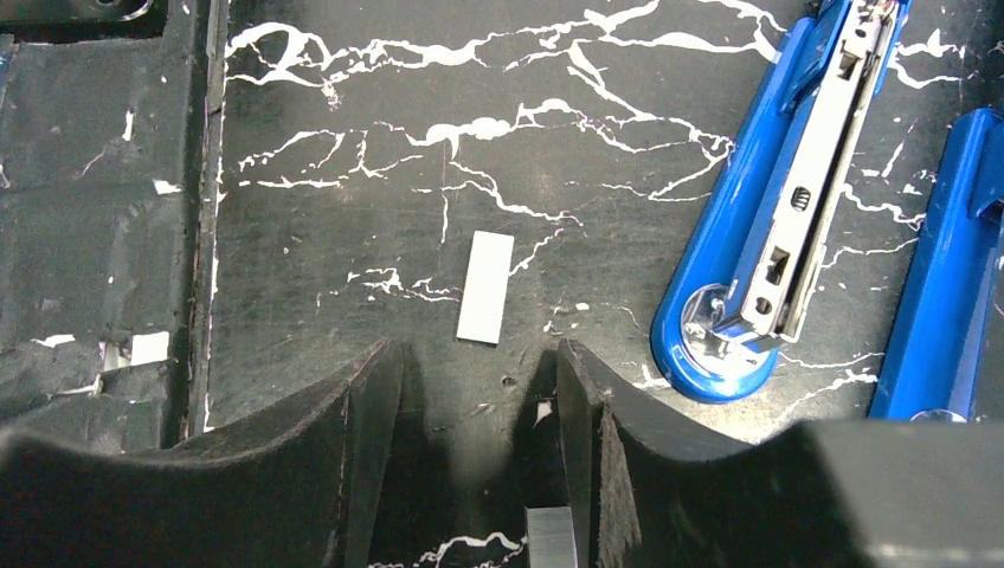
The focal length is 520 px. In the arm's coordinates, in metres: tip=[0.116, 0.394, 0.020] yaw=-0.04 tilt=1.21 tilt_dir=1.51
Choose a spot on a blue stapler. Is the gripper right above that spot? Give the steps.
Blue stapler: pixel (733, 307)
Going straight down, the gripper lands at: (475, 355)
Offset right in the image ≈ 0.069 m
Offset up in the image ≈ 0.007 m
Image right, in the arm's axes = (cos(yaw), sin(yaw)) = (cos(-0.04), sin(-0.04)) = (0.999, -0.040)
Image up, in the arm's axes = (-sin(yaw), cos(yaw)) = (0.040, 0.999)
Move = offset right × image right + offset up × image up = 0.069 × (0.999, -0.040) + 0.007 × (0.040, 0.999) = (0.069, 0.004) m
New position = tip + move = (0.116, 0.394) + (0.069, 0.004) = (0.185, 0.398) m
Length of the move = √(0.069² + 0.004²) = 0.069 m
Lined up (within 0.02 m)? 0.069 ≥ 0.02, so no
